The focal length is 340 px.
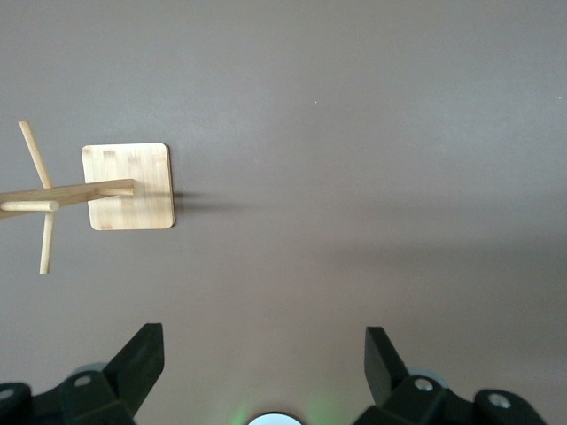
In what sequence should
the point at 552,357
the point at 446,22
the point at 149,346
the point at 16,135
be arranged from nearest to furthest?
the point at 149,346 < the point at 446,22 < the point at 16,135 < the point at 552,357

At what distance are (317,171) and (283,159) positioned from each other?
66 millimetres

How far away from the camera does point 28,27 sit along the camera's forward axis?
0.607 meters

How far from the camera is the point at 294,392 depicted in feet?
2.315

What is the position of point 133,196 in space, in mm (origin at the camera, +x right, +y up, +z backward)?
(-289, 38, -646)

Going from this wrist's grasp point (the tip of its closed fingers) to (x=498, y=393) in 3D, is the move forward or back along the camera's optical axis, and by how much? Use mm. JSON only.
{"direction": "back", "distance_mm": 66}

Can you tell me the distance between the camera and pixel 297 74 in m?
0.609

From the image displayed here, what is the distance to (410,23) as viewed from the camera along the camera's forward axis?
59.0 cm

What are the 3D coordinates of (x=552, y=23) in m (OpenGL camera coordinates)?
(0.457, 0.331, -0.587)

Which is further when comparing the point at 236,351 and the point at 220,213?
the point at 236,351

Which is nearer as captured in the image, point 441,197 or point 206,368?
point 441,197

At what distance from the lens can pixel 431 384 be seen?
10.4 centimetres

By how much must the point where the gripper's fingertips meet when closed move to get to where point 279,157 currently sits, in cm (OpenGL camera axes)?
(-0.2, 17.1, -46.8)

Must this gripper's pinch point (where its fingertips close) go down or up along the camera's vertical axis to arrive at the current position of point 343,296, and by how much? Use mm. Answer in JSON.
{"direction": "down", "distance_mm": 94}

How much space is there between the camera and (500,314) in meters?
0.671

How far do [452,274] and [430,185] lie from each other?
181mm

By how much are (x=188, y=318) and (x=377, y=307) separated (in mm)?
377

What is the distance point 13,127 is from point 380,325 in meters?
0.795

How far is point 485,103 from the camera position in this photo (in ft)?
1.998

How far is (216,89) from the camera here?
2.021 ft

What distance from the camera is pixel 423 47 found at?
596 millimetres

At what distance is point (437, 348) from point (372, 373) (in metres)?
0.640

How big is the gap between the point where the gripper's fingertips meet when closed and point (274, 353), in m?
0.571

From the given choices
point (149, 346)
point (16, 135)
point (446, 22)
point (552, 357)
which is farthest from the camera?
point (552, 357)

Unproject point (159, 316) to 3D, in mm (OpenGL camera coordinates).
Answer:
(-256, -202, -687)

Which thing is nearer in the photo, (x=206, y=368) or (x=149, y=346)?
(x=149, y=346)

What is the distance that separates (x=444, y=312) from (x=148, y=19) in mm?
773
